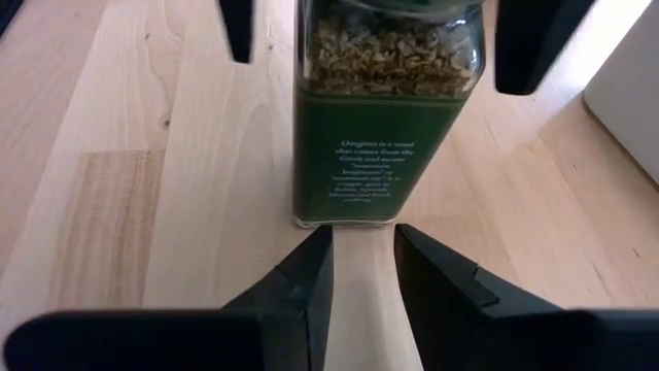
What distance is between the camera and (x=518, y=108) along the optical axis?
0.196 meters

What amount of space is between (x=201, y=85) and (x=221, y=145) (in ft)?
0.144

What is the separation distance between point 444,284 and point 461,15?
0.183 feet

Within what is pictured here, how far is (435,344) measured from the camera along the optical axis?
0.249 ft

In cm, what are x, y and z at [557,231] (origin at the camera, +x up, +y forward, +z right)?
(-2.1, 15.3, 10.5)

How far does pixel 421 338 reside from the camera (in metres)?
0.084

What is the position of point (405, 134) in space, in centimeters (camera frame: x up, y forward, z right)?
(1.3, 8.6, 2.0)

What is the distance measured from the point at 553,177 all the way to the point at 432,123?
0.411 ft

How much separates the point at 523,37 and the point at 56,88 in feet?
0.665

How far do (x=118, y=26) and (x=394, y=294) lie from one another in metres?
0.213

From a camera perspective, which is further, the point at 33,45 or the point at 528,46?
the point at 33,45

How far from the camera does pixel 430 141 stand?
8.9 centimetres

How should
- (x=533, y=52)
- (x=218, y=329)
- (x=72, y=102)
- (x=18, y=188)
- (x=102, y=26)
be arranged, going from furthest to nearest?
(x=102, y=26), (x=72, y=102), (x=18, y=188), (x=533, y=52), (x=218, y=329)

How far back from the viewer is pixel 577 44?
240 millimetres

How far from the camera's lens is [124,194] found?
0.140 m

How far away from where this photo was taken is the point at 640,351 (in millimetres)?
36

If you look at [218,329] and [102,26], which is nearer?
[218,329]

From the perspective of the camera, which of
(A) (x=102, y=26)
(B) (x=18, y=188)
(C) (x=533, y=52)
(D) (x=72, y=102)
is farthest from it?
(A) (x=102, y=26)

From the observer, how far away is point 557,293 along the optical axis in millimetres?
137

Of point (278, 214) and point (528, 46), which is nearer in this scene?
point (528, 46)

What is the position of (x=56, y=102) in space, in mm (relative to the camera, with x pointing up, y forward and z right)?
(40, 161, -132)

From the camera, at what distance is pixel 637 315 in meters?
0.035

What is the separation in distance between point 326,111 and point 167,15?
185mm
